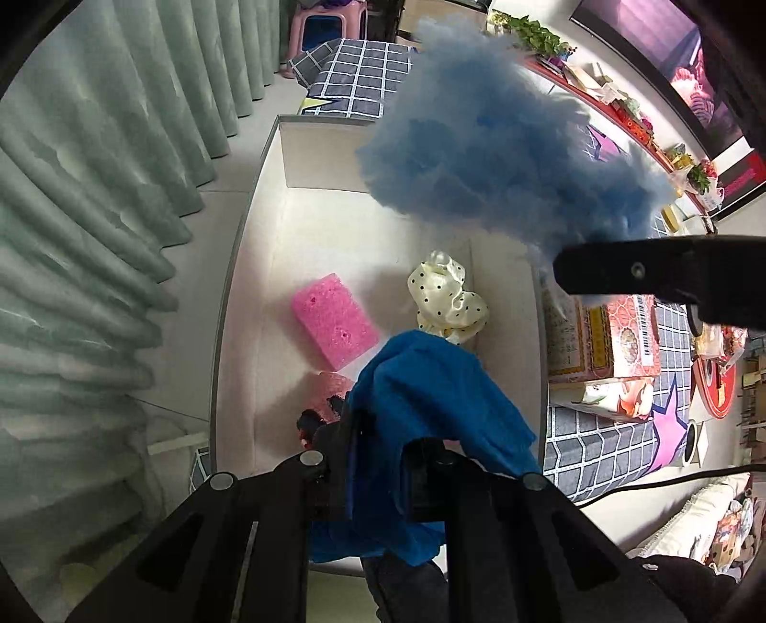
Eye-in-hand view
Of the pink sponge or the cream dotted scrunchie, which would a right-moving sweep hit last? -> The cream dotted scrunchie.
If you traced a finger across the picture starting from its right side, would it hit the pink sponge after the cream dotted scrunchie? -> Yes.
